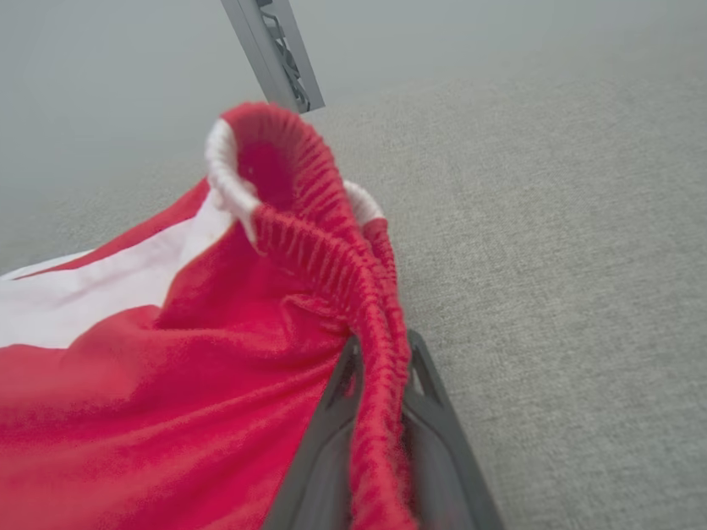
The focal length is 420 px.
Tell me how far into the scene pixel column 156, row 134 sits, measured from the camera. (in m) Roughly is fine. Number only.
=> 0.61
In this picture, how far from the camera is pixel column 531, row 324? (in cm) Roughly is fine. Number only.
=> 12
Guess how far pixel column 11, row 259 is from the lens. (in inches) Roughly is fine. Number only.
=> 10
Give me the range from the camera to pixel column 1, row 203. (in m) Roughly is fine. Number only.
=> 0.66
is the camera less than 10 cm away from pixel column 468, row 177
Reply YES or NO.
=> NO
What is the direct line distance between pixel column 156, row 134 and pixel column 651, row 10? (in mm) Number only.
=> 665
